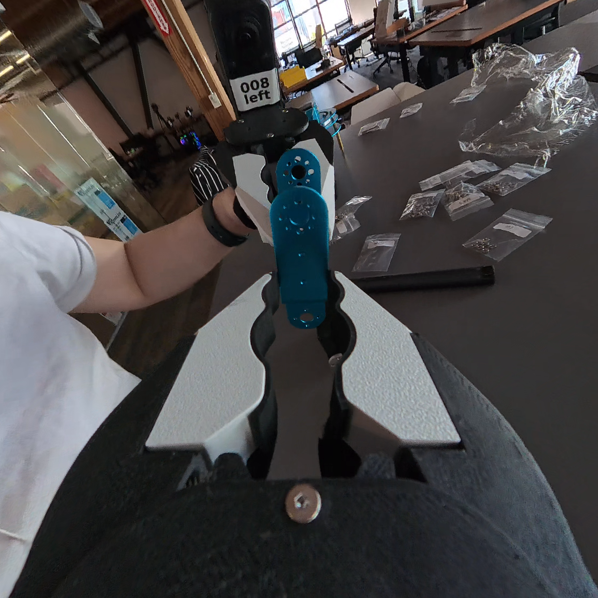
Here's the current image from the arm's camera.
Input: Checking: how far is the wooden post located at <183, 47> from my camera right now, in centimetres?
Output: Its depth is about 285.7 centimetres.
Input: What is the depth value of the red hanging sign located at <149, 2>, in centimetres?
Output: I'd estimate 264.6 centimetres.
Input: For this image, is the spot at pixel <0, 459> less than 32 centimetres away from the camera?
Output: yep
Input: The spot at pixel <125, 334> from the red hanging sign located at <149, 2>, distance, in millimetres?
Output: approx 2968 millimetres
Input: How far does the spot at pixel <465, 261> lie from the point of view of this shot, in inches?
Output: Looks like 10.4 inches.
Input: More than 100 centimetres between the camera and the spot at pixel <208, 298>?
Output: yep
